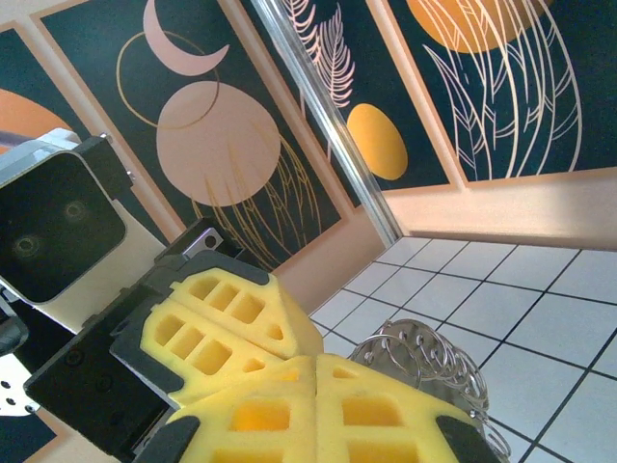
<question>Estimate the extra distance from the camera to point [202, 244] compared with point [57, 194]. I need it in mm. Use a full sentence.</question>
<answer>Taking point [57, 194] as the reference, point [202, 244] is farther away by 58 millimetres.</answer>
<question>Which is closer: point [236, 63], point [80, 220]? Use a full sentence.</question>
<answer>For point [236, 63] versus point [80, 220], closer to the camera is point [80, 220].</answer>
<question>camera to point [184, 365] distance pls
I need it in mm. Use a full sentence.</question>
<answer>In this image, the depth of point [184, 365] is roughly 116 millimetres.</answer>
<question>is point [342, 409] closer than 90 millimetres to the camera
Reply YES or NO.</question>
<answer>YES</answer>
<question>Taking depth into account, what's the distance between point [57, 194] and point [184, 365] in mm? Use a full sentence.</question>
<answer>The direct distance between point [57, 194] and point [184, 365] works out to 71 millimetres.</answer>
